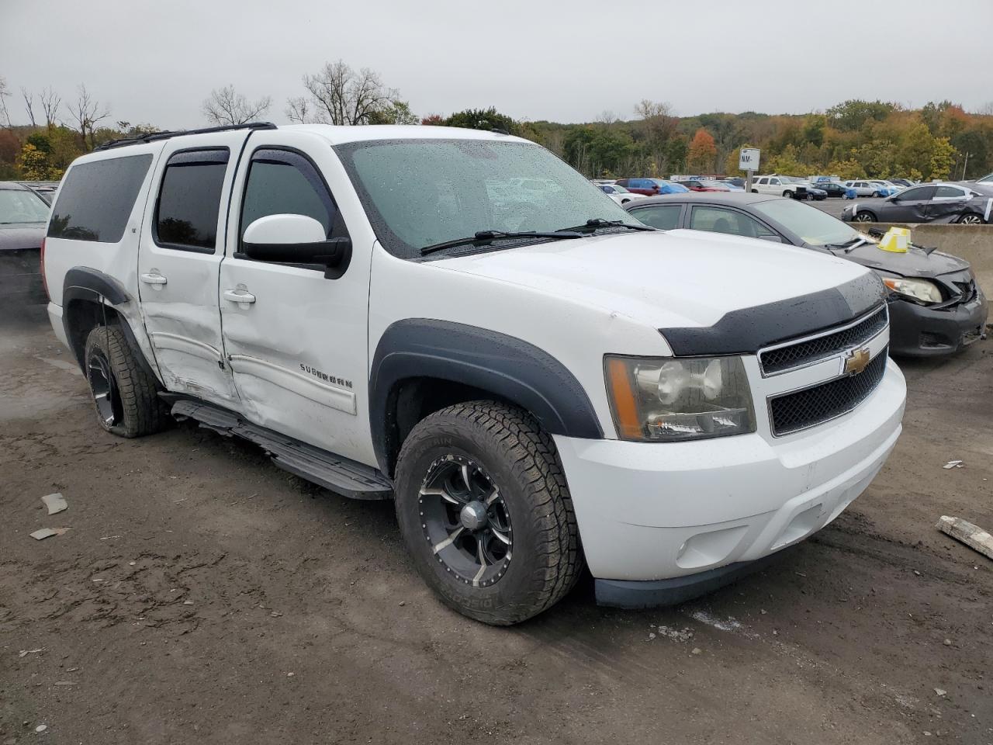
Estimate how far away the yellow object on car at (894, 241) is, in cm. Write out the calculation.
Opposite edges: (878, 243), (911, 243)
Physical size ≈ 30.9 cm
Apparent size = 911 − 878 = 33 px
Focal length ≈ 770 px
Depth = focal length × physical size / apparent size = 770 × 30.9 / 33 = 721.0 cm
